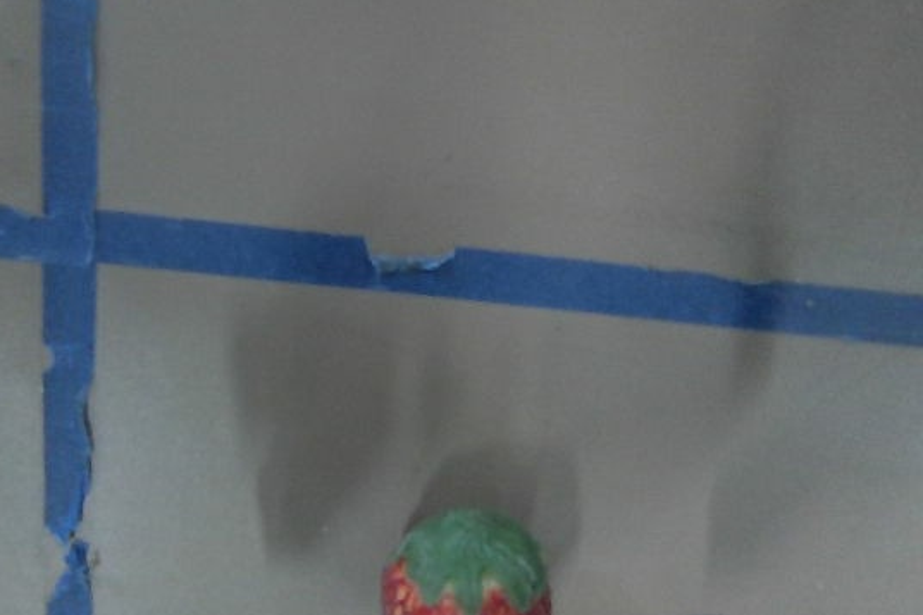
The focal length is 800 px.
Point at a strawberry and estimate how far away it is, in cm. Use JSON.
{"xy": [465, 596], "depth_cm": 14.5}
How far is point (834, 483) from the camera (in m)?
0.160
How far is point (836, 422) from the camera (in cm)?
15.6
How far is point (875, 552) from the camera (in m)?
0.165
